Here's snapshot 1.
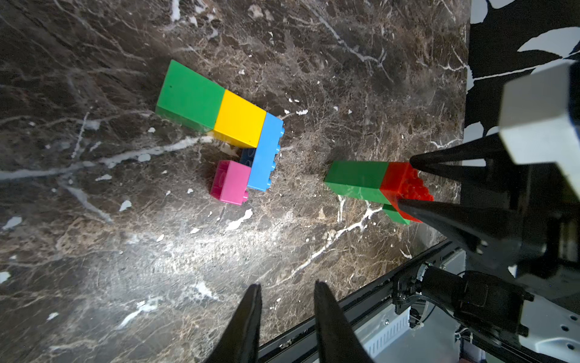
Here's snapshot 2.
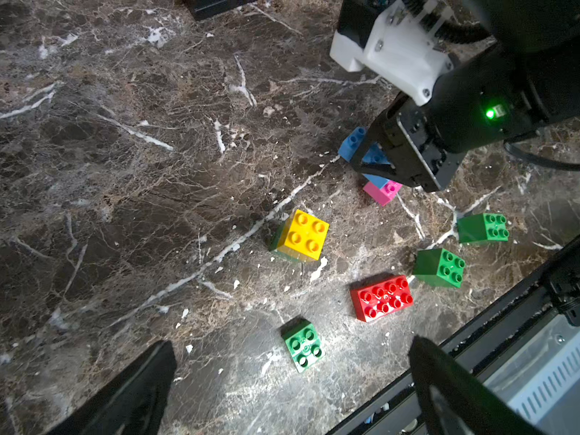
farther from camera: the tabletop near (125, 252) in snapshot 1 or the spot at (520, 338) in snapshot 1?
The spot at (520, 338) in snapshot 1.

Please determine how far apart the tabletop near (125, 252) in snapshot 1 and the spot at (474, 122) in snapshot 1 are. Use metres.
0.803 metres.

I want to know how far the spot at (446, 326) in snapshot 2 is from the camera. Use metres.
0.303 metres.

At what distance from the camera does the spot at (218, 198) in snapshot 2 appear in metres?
0.270 metres.

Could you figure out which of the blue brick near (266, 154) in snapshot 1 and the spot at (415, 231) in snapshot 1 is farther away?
The spot at (415, 231) in snapshot 1.

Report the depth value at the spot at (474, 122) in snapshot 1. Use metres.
0.571 metres.

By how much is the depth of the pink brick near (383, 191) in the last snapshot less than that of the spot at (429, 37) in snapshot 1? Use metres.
0.117 metres.

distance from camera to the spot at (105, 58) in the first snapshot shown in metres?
0.142 metres.

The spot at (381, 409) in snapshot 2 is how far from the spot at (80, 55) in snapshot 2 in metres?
0.497 metres.

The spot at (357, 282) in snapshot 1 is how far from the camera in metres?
0.320 metres.

